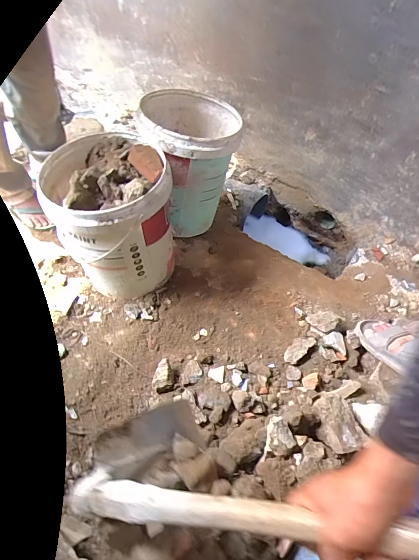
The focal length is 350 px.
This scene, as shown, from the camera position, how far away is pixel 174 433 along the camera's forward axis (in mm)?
686

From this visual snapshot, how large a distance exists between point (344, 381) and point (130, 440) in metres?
0.548

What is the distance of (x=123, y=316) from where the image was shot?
100.3 centimetres

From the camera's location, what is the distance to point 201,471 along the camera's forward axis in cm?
62.3

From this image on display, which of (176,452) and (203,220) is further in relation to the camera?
(203,220)

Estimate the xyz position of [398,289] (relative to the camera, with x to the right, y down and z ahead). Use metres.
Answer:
(0.597, 0.031, 1.114)

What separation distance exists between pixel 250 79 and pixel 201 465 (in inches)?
45.42

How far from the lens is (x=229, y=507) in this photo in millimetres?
432

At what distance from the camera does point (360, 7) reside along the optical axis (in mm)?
813

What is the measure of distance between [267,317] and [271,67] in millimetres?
832

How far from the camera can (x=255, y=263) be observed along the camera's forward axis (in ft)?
3.781

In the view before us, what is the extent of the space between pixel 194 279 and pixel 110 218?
380 millimetres

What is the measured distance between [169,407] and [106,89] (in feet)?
5.116

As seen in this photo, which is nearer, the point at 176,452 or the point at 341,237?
the point at 176,452

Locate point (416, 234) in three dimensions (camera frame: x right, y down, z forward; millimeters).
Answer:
(676, -150, 1150)

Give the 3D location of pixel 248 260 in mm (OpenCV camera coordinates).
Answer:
(130, -63, 1162)

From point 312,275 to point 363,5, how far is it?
69.4cm

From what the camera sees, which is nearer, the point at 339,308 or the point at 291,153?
the point at 339,308

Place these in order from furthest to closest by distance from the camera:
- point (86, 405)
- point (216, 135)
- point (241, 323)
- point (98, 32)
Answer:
point (98, 32) > point (216, 135) > point (241, 323) > point (86, 405)

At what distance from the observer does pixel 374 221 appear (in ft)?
3.966

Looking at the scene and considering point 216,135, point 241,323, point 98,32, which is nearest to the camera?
point 241,323

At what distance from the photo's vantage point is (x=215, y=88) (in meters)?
1.244

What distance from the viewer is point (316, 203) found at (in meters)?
1.300
